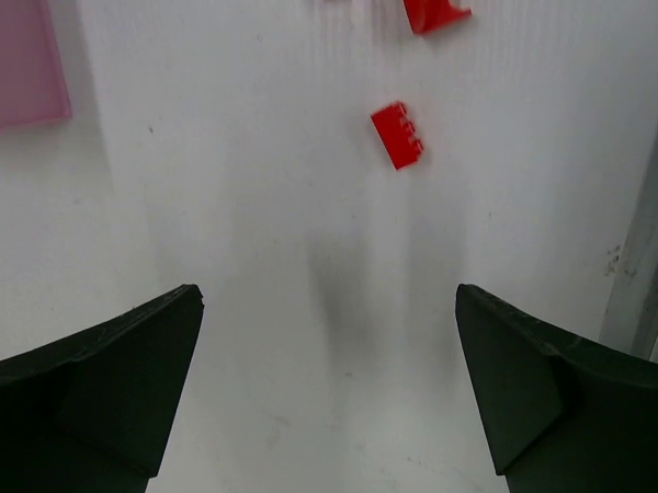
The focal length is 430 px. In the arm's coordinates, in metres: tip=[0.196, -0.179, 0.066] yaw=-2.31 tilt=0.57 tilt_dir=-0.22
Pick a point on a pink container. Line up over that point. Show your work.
Pink container: pixel (27, 93)
Where the gripper would land: (365, 237)
Gap right in the image ≈ -0.156 m
Gap up in the image ≈ 0.064 m
Image right, in the arm's axes = (cos(yaw), sin(yaw)) = (cos(-2.31), sin(-2.31)) = (-0.674, -0.739)
Image up, in the arm's axes = (-sin(yaw), cos(yaw)) = (0.739, -0.674)
Move = gap right × image right + gap up × image up = -0.156 × (-0.674, -0.739) + 0.064 × (0.739, -0.674) = (0.152, 0.072) m
Target = tip + move = (0.196, -0.179) + (0.152, 0.072) = (0.348, -0.107) m
Length of the move = √(0.152² + 0.072²) = 0.168 m
Already lined up (within 0.02 m)? 0.168 ≥ 0.02, so no
